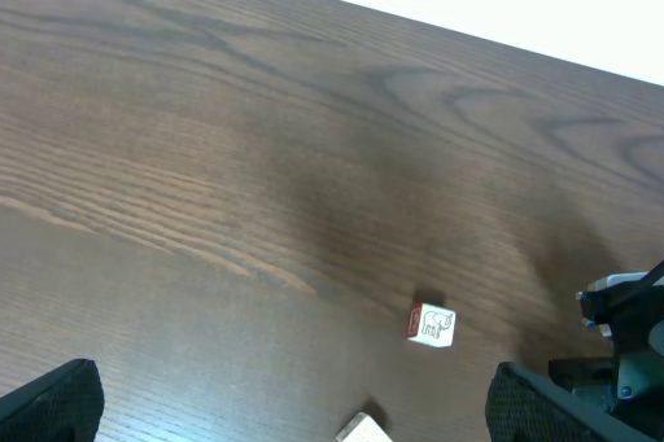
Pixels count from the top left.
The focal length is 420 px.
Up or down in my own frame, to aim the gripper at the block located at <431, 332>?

Down.

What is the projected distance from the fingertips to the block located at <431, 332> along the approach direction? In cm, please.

Approx. 21.4 cm.

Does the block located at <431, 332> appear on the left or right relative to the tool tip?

Right.

